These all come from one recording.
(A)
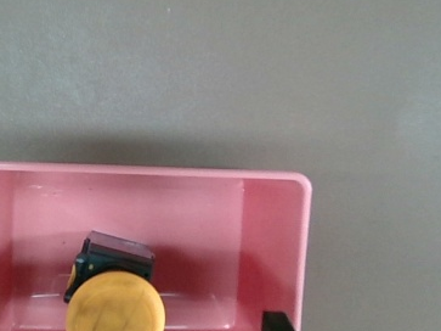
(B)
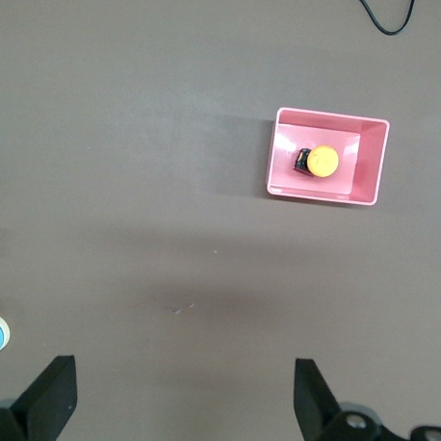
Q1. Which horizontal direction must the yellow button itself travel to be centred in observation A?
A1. right

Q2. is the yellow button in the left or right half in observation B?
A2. right

